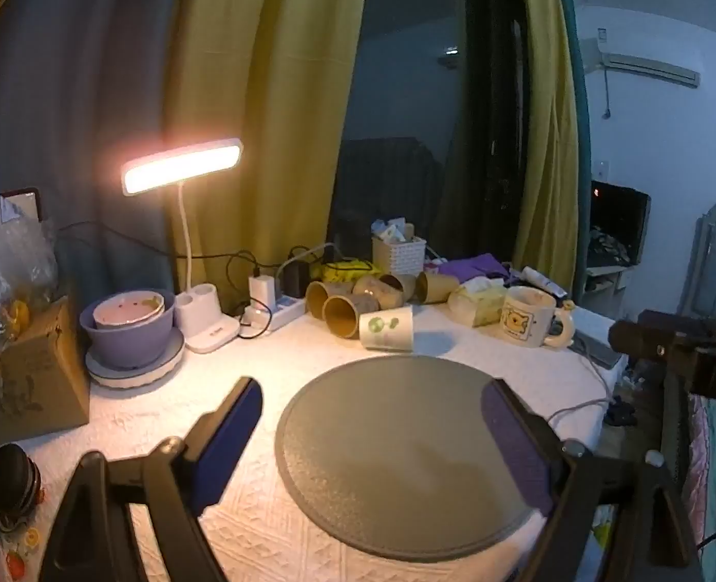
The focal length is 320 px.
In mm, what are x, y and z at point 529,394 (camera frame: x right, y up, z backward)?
(240, -145, -379)

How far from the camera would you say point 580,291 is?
1.09m

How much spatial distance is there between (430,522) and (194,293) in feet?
1.57

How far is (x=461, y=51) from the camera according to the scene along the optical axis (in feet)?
3.43

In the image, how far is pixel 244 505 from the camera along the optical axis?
0.22m

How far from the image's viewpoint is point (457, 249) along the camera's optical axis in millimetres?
1366

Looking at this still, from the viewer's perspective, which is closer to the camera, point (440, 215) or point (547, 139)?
point (547, 139)

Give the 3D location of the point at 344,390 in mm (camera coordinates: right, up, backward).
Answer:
(-18, -128, -391)

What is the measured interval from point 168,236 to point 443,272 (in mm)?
594

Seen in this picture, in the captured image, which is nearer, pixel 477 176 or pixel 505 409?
pixel 505 409

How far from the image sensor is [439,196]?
124.4cm

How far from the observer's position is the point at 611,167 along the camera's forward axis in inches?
57.71

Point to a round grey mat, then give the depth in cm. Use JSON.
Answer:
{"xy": [401, 460], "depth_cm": 28.3}

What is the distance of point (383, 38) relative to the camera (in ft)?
2.71

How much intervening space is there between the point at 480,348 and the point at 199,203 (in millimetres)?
524

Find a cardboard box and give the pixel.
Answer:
(22, 378)

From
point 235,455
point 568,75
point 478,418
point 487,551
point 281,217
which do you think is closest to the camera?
point 235,455

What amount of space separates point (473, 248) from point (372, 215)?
0.56m

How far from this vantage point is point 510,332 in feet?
1.66
